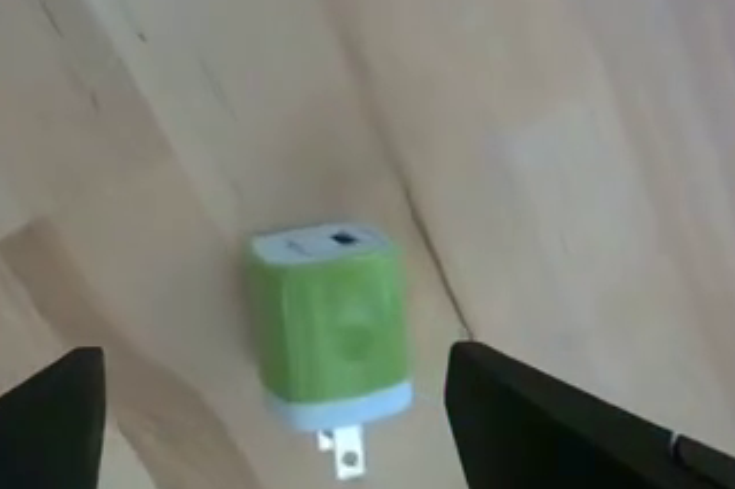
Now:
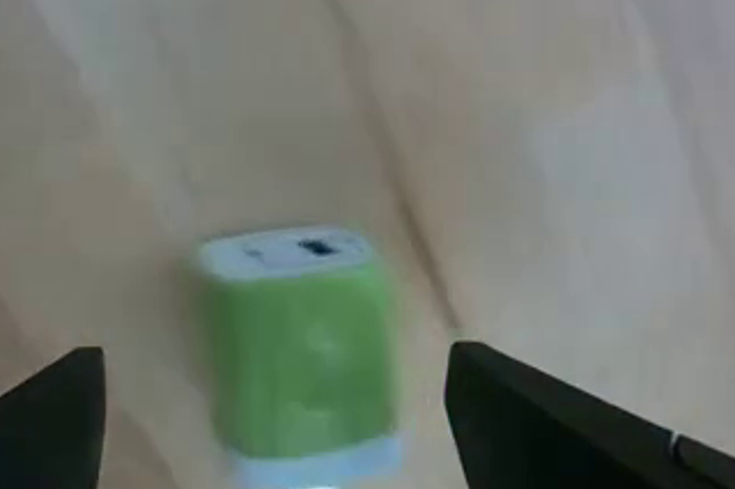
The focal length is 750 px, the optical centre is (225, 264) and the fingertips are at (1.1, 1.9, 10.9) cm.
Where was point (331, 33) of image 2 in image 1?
[350, 70]
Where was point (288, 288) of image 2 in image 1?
[320, 270]
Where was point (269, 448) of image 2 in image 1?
[304, 395]
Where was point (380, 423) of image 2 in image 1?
[395, 374]
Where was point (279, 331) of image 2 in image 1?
[314, 304]
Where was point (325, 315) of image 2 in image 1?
[350, 291]
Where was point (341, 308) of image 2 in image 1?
[363, 285]
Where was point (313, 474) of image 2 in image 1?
[341, 415]
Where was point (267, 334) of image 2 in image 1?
[304, 306]
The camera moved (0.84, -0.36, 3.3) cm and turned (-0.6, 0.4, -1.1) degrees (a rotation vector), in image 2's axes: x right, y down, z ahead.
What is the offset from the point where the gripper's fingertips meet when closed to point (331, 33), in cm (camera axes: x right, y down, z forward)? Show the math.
Match in image 1: (350, 70)
Lens distortion: small
With the camera's turn undone = (350, 70) rotated by (0.6, -0.4, 1.1) degrees = (349, 64)
Shift in y = 64 - 33 = 31 px
Pixels from centre = 64 - 264 = -200 px
Depth = (focal length · move down - pixels from centre · move ahead) / shift = (750 · (-0.36) - (-200) · 3.3) / 31 = (-270 - (-660)) / 31 = 390 / 31 = 12.6 cm
Right of the camera = (x - centre x) · depth / focal length = (331 - 225) · 12.6 / 750 = 1.8 cm
Down from the camera = (y - centre y) · depth / focal length = (33 - 264) · 12.6 / 750 = -3.9 cm
From the fingertips = (right, down, depth) - fingertips = (1.8, -3.9, 12.6) - (1.1, 1.9, 10.9) = (0.7, -5.8, 1.7) cm
Is that point where the fingertips would close? no
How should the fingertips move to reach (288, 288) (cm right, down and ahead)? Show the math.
Match in image 1: (320, 270)
Lens distortion: small
With the camera's turn undone = (320, 270) rotated by (0.6, -0.4, 1.1) degrees = (315, 264)
Shift in x = 315 - 288 = 27 px
Pixels from centre = 315 - 225 = 90 px
Depth = (focal length · move right - pixels from centre · move ahead) / shift = (750 · 0.84 - 90 · 3.3) / 27 = (630 - 297) / 27 = 333 / 27 = 12.3 cm
Right of the camera = (x - centre x) · depth / focal length = (288 - 225) · 12.3 / 750 = 1.0 cm
Down from the camera = (y - centre y) · depth / focal length = (288 - 264) · 12.3 / 750 = 0.4 cm
From the fingertips = (right, down, depth) - fingertips = (1.0, 0.4, 12.3) - (1.1, 1.9, 10.9) = (-0.1, -1.5, 1.4) cm
Is that point where the fingertips would close? no
